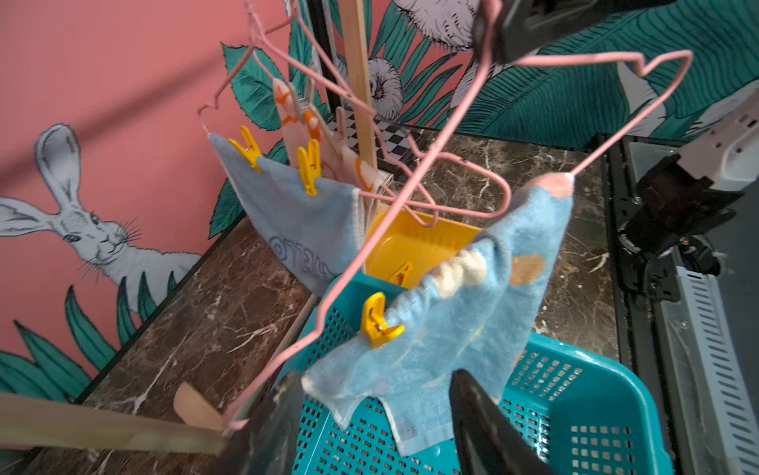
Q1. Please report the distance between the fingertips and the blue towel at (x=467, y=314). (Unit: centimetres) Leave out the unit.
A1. 13.4

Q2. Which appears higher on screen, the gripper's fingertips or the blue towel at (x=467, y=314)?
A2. the blue towel at (x=467, y=314)

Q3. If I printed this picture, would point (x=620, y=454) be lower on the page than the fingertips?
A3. yes

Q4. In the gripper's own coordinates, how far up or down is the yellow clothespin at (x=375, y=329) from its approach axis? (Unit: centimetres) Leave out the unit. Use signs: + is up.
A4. -4.1

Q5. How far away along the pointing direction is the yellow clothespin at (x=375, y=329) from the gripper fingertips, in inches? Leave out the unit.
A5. 2.5

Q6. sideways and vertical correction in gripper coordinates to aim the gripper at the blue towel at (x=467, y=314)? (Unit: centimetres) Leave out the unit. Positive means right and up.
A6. (7.4, -6.0)

